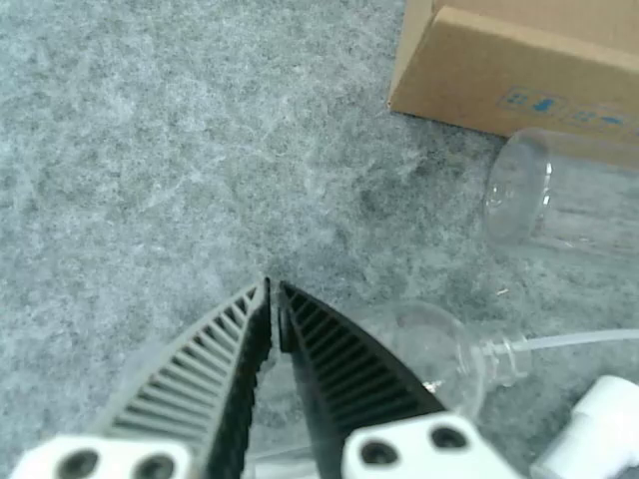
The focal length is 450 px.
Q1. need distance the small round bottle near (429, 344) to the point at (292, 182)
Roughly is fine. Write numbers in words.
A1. Seven centimetres.

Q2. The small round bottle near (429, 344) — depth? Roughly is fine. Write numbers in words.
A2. Fifteen centimetres.

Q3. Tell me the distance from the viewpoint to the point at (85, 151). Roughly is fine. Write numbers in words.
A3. Sixteen centimetres.

